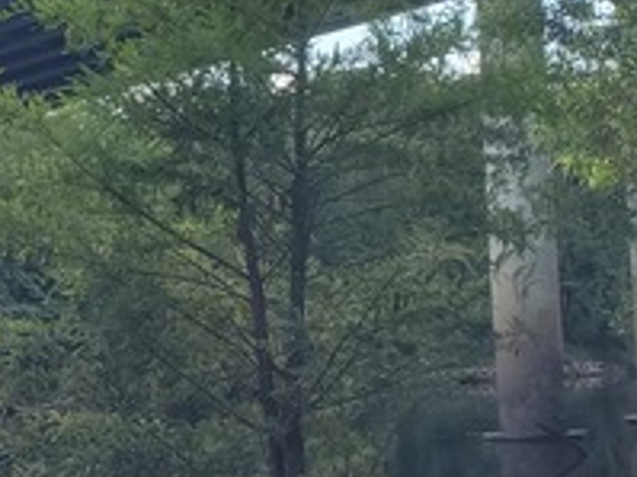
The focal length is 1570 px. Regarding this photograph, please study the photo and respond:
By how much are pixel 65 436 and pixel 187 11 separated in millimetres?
2263

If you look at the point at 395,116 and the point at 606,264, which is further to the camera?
the point at 606,264

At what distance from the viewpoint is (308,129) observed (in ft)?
26.7

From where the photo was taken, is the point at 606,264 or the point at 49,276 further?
the point at 606,264

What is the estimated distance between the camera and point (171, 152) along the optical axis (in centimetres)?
813

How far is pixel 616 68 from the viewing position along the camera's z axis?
401 inches

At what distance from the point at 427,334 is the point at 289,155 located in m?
1.19

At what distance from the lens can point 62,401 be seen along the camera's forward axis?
8.11 metres

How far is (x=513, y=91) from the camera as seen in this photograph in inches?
329

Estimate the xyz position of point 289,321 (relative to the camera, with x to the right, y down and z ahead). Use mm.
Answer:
(-149, 426, 8015)

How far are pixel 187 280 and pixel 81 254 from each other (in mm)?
570

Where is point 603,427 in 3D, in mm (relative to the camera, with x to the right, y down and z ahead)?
(5761, 3838, 32268)

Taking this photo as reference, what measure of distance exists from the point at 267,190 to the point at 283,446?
1345mm

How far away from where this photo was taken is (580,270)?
1478 inches

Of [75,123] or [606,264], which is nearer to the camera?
[75,123]

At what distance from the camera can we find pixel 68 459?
7.79 m

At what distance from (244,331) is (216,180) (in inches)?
33.1

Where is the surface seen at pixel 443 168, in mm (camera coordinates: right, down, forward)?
(654, -371, 8326)

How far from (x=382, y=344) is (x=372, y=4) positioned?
177cm

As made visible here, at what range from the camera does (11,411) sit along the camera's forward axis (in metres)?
8.48

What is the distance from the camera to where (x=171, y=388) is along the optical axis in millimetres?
8107
